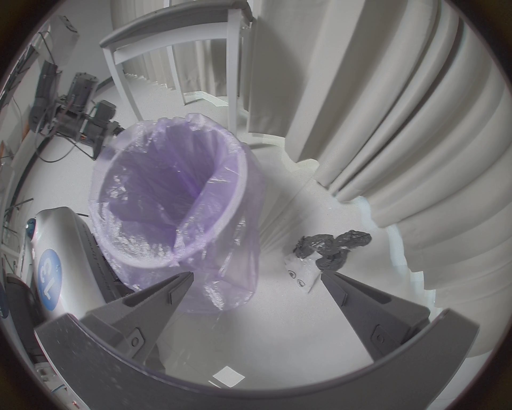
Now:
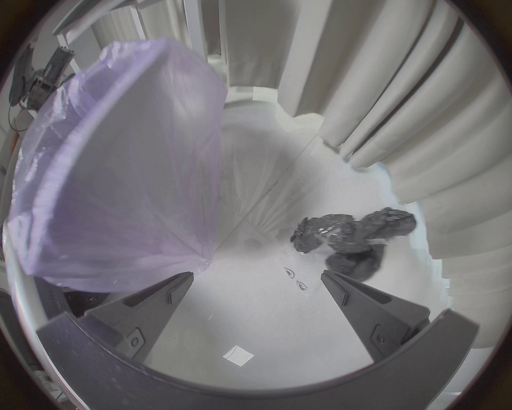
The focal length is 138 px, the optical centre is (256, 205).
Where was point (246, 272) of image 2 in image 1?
[260, 275]
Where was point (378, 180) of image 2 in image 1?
[360, 209]
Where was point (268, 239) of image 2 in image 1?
[277, 251]
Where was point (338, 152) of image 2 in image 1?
[327, 189]
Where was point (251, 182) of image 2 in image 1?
[265, 211]
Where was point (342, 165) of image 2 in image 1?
[330, 199]
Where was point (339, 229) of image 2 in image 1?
[323, 243]
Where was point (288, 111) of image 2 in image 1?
[292, 159]
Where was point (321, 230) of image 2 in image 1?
[312, 243]
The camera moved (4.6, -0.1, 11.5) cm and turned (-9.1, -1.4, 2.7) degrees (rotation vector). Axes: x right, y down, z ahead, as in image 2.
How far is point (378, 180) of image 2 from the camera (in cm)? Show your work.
Match in image 1: (360, 209)
Lens distortion: too large to triangulate
Estimated depth ≈ 31.6 cm
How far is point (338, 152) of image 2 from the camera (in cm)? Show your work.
Match in image 1: (327, 189)
Lens distortion: too large to triangulate
Estimated depth ≈ 32.3 cm
